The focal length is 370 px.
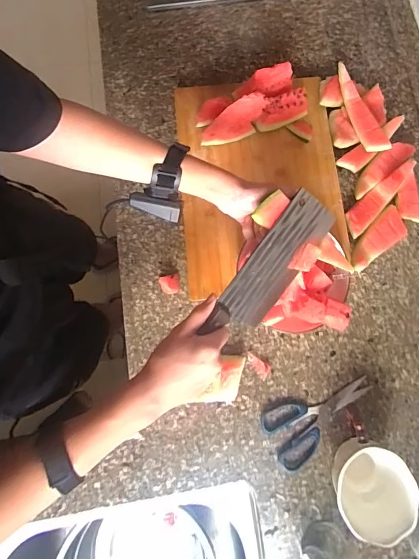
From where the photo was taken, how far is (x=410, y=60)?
581 mm

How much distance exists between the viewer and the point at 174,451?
0.653 metres

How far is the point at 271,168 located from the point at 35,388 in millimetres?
501

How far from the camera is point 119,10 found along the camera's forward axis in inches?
24.31

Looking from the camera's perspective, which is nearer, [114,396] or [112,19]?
[114,396]

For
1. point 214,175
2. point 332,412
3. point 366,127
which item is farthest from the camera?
point 332,412

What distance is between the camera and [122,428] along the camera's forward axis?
45.8cm

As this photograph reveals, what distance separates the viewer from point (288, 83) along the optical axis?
552 millimetres

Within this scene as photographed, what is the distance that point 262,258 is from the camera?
0.470 meters

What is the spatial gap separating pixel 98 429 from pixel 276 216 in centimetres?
30.5

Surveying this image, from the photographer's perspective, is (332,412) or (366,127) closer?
(366,127)

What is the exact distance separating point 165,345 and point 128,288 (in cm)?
20.0

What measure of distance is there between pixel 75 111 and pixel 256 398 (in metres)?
0.500

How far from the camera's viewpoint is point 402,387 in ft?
2.070

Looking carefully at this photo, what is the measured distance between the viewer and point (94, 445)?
1.481ft

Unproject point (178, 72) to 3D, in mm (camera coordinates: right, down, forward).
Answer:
(-58, -397, 622)

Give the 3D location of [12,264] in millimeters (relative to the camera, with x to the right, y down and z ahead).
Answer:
(-221, -27, 436)

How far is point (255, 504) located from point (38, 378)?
37.4cm

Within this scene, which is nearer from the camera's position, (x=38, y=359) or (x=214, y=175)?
(x=214, y=175)

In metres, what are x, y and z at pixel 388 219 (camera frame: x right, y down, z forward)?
(0.307, -0.109, 0.601)

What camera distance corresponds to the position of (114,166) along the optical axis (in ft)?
1.382

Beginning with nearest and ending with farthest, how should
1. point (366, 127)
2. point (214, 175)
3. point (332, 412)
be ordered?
point (214, 175) < point (366, 127) < point (332, 412)

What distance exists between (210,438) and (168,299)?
0.219 m
